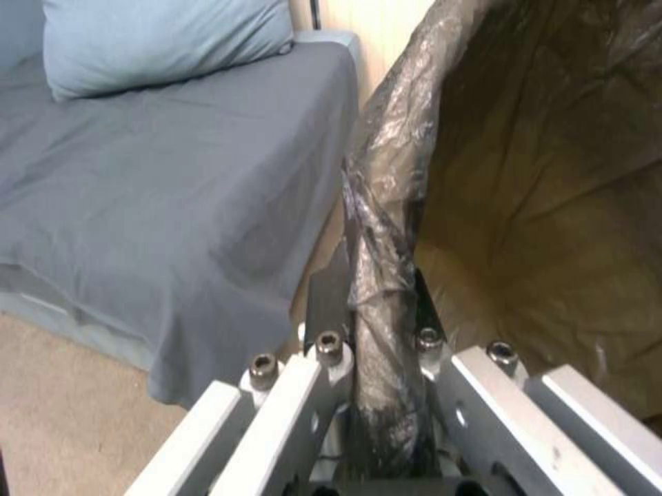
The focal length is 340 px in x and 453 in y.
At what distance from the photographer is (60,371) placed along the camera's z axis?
78.4 cm

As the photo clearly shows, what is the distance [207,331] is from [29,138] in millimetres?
693

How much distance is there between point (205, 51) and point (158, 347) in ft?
2.117

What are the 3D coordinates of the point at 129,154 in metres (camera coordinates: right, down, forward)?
(-0.393, -0.143, 0.660)

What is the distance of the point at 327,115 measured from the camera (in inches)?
29.85

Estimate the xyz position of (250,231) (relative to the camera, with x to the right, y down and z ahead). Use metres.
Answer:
(-0.121, -0.023, 0.527)

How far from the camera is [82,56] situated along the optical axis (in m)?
0.872

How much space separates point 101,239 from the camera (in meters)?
0.496

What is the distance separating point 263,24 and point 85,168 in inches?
19.50

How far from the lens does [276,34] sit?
0.891m

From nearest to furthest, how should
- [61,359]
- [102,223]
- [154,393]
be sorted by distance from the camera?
[154,393] → [102,223] → [61,359]

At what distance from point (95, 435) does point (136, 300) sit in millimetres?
387

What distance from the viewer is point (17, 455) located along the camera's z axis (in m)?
0.666

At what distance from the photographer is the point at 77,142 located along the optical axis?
73.5 cm

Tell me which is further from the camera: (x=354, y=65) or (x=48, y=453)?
(x=354, y=65)

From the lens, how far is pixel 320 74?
2.607ft

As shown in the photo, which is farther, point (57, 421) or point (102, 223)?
point (57, 421)

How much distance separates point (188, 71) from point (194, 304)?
0.627 metres

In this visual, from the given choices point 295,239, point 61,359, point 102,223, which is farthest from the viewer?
point 61,359

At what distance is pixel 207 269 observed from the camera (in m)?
0.459

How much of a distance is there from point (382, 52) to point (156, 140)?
0.676 m

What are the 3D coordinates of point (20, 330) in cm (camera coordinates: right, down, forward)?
(-81.5, 15.7, 88.2)

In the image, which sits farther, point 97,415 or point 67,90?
point 67,90
